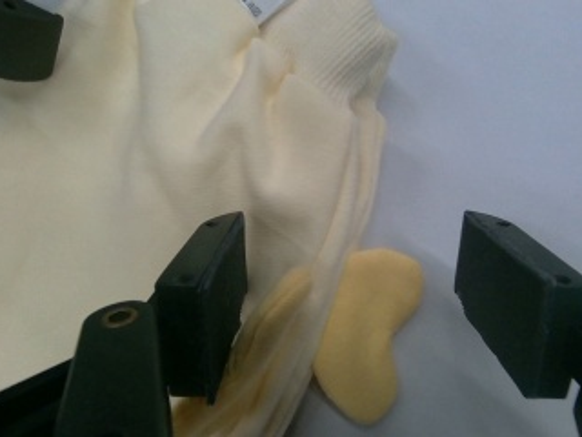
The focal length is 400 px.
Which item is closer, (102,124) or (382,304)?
(382,304)

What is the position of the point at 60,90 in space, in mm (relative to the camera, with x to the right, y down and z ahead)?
(-82, -46, 146)

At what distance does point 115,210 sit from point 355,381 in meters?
0.092

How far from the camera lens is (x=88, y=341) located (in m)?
0.061

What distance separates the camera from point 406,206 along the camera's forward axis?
13.2cm

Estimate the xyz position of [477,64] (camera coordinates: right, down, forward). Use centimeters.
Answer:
(7.3, -6.0, 15.0)

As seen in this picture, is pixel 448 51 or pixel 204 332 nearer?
pixel 204 332

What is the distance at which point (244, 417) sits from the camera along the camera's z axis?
84 millimetres

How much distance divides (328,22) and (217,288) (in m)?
0.070

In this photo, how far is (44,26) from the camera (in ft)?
0.453

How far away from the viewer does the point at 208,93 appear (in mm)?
112

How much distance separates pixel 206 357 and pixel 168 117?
2.74 inches

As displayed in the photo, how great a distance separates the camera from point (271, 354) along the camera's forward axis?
8.8cm

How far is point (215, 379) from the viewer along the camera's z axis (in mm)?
72

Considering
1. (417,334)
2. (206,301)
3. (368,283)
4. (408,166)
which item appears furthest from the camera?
(408,166)

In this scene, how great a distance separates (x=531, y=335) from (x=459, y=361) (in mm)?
49

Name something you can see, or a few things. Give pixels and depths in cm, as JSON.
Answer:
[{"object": "ribbed collar", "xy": [331, 46], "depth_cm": 9.6}, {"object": "sweatshirt", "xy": [113, 155], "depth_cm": 13.9}]

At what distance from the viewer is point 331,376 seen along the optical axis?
98 millimetres
